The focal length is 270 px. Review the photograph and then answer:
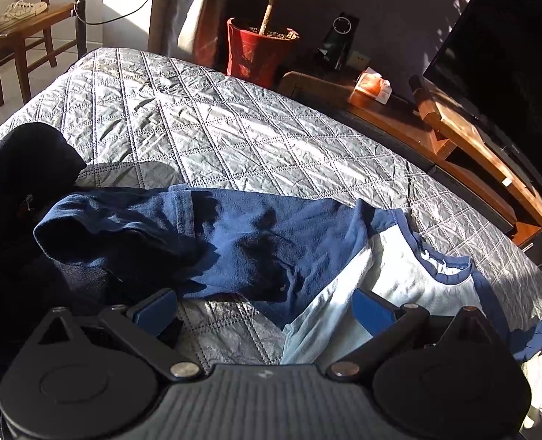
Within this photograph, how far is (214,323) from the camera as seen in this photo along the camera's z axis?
8.72 inches

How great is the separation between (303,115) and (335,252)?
0.252m

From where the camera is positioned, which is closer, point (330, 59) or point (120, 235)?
point (120, 235)

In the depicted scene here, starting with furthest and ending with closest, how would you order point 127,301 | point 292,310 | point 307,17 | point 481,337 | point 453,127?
1. point 307,17
2. point 453,127
3. point 292,310
4. point 127,301
5. point 481,337

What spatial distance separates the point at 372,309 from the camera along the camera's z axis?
0.380ft

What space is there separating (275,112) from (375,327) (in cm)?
37.6

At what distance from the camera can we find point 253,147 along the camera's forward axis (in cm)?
35.8

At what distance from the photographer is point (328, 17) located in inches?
31.86

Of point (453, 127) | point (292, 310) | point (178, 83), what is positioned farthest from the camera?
point (453, 127)

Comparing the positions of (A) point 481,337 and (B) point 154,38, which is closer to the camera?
(A) point 481,337

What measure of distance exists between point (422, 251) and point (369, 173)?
0.140 metres

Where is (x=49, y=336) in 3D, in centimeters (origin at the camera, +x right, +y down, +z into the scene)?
(-7.5, 3.9, 6.3)

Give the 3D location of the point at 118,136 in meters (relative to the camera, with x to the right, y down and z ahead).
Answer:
(-0.196, -0.109, 0.301)

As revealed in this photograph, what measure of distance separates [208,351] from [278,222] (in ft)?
0.504

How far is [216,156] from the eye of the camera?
33.0 centimetres

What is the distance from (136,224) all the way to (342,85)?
0.910 m

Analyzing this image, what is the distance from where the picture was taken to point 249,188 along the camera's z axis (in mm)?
315

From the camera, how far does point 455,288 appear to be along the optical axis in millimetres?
324

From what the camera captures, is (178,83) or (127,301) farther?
(178,83)

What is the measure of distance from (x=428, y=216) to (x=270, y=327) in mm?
319

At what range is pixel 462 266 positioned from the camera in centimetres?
35.7

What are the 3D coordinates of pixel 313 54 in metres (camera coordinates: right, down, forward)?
(0.170, -0.656, 0.928)

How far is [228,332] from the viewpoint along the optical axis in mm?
220
